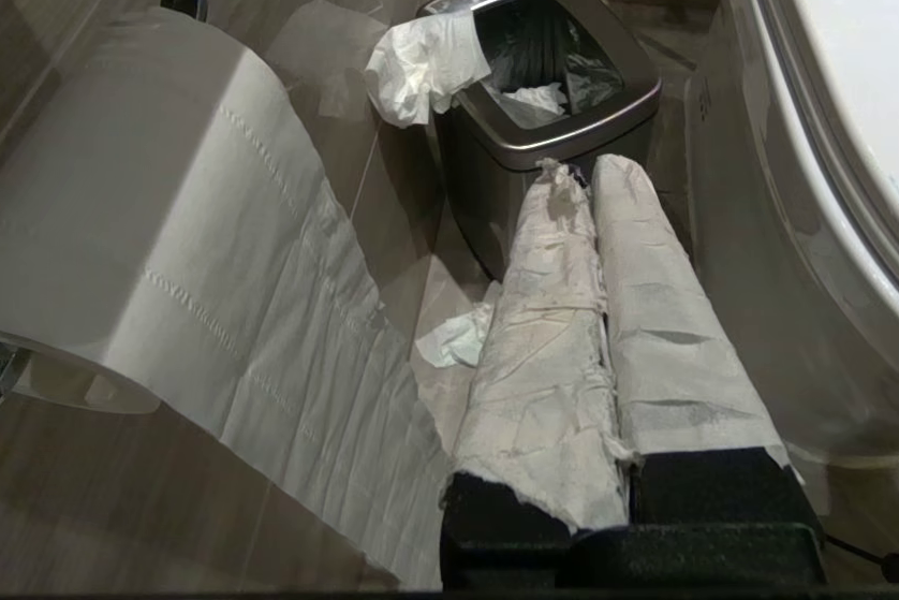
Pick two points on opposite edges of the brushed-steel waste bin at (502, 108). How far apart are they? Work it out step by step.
Physical size ≈ 21.7 cm
Edges: (440, 159), (616, 17)
Size in pixels = √((616 − 440)² + (159 − 17)²) = 226 px
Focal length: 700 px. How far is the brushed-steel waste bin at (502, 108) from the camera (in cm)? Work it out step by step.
Depth = focal length × physical size / size in pixels = 700 × 21.7 / 226 = 67.2 cm
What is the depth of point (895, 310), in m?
0.362
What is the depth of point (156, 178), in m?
0.182
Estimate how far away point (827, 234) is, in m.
0.401
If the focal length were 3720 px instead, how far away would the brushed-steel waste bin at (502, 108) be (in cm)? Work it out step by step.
Depth = focal length × physical size / size in pixels = 3720 × 21.7 / 226 = 357.2 cm
